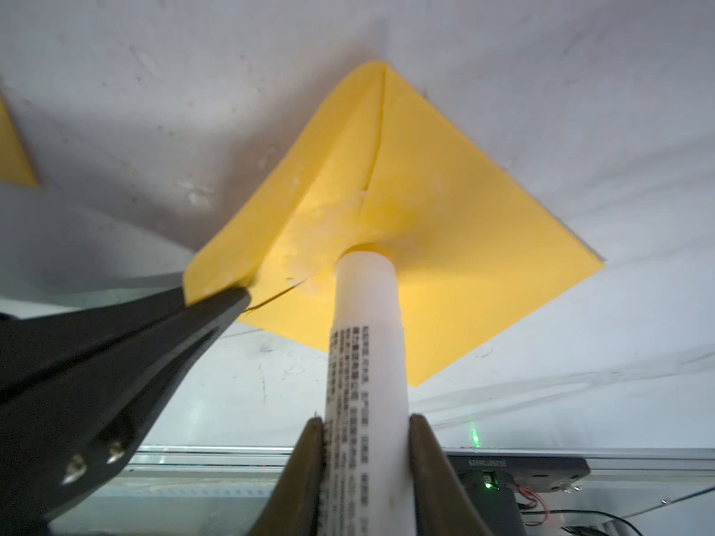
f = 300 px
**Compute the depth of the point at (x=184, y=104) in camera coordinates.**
78 mm

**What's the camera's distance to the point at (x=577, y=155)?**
88 mm

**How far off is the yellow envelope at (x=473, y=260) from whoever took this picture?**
114 mm

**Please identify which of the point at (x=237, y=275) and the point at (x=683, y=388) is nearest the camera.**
the point at (x=237, y=275)

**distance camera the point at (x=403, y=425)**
83 mm

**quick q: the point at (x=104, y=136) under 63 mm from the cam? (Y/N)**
N

